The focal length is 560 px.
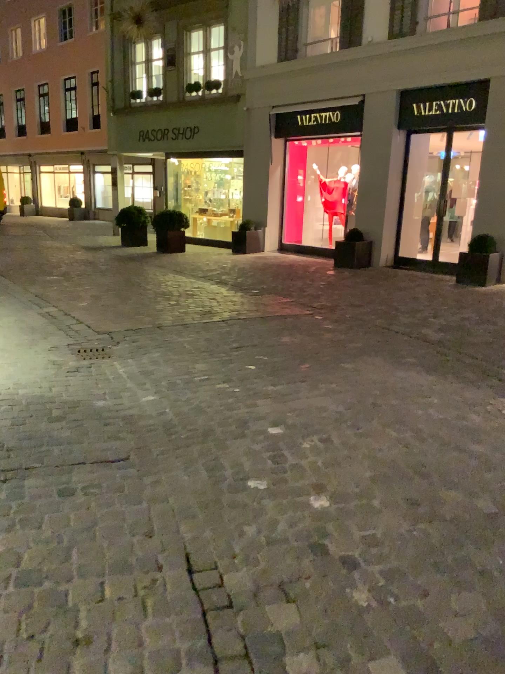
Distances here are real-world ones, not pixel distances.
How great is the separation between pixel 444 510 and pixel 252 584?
940mm

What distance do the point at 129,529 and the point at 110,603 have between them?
0.40m

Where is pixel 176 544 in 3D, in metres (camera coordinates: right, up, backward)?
(-0.29, -0.82, -2.10)

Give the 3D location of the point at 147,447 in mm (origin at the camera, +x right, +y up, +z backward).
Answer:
(-538, -609, -2869)

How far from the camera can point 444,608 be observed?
1795 mm

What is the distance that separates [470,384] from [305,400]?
1313mm

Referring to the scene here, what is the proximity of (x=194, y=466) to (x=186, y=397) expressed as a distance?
2.98 ft

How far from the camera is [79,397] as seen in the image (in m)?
3.49

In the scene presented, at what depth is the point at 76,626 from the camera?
5.52 ft

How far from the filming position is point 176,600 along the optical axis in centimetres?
182

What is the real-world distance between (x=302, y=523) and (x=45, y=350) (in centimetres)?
296

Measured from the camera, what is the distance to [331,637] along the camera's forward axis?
1680mm

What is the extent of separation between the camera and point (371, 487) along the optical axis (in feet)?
8.28

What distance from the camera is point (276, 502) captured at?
7.87ft

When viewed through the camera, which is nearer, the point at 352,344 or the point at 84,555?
the point at 84,555

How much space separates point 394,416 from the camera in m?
3.35

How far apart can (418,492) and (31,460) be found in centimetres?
181

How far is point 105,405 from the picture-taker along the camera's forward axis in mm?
3391

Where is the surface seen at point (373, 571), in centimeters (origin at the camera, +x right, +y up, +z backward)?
(43, -86, -197)
